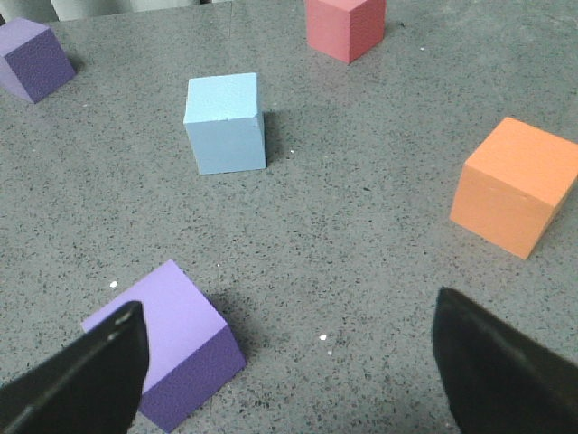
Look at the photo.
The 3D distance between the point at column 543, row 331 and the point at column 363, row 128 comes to 22.3 cm.
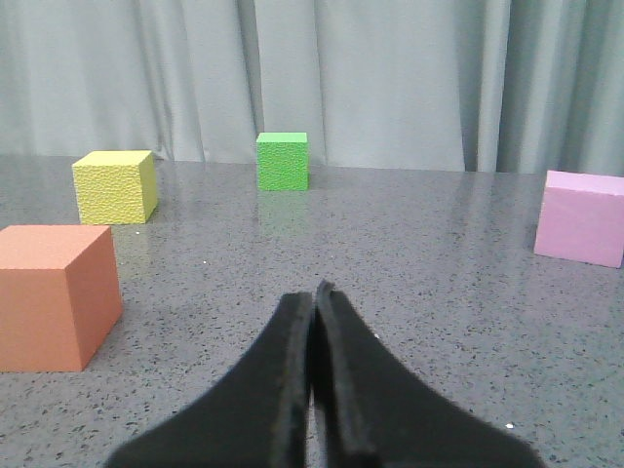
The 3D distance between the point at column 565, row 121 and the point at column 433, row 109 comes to 19.7 cm.
